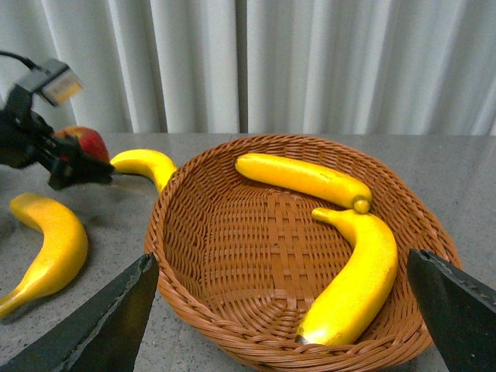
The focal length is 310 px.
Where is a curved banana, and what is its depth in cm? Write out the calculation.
Location: (319, 181)
Opposite edges: (237, 157), (371, 198)
Apparent size = sqrt((371 - 237)**2 + (198 - 157)**2) = 140 px
True size ~ 17.6 cm
Depth = focal length * true size / apparent size = 310 * 17.6 / 140 = 39.0 cm
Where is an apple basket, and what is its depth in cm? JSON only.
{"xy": [246, 260], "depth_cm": 30.7}
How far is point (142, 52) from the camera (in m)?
0.583
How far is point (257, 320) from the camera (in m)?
0.248
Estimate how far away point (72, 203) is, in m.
0.417
